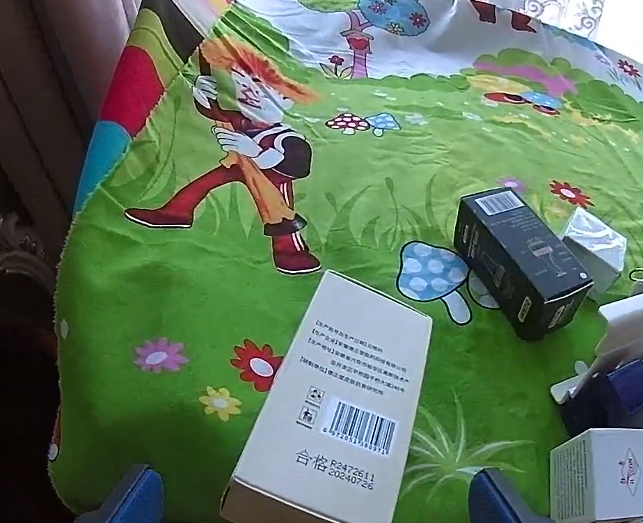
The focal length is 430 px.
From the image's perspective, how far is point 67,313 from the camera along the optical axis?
0.605ft

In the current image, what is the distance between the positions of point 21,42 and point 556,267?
579 millimetres

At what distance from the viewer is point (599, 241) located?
233 millimetres

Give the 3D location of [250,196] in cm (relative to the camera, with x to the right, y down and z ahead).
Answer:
(-4.8, -4.6, 29.0)

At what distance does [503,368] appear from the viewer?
0.210 m

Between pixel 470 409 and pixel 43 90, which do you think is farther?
pixel 43 90

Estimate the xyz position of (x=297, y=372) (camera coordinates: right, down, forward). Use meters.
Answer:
(-0.008, 0.037, 0.140)

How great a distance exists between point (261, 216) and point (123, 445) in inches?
6.61

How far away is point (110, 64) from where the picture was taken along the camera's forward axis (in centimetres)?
44.9

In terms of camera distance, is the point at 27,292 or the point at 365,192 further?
the point at 27,292

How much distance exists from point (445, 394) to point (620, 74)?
2.079 ft

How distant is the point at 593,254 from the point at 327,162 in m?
0.203

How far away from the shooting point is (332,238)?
273 mm

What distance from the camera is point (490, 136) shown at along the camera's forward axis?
0.371 metres

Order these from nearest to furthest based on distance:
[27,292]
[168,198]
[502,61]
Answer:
[168,198] → [502,61] → [27,292]

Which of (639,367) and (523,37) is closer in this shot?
(639,367)

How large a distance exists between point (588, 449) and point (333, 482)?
0.114m

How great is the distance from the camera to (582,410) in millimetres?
174

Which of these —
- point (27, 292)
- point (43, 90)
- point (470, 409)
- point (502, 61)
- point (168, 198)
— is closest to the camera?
point (470, 409)

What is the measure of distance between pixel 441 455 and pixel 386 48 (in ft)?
1.591

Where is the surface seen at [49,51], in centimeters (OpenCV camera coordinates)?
(-32.4, -28.1, 40.7)

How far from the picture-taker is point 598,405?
0.535 ft

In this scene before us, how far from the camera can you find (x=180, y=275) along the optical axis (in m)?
0.212
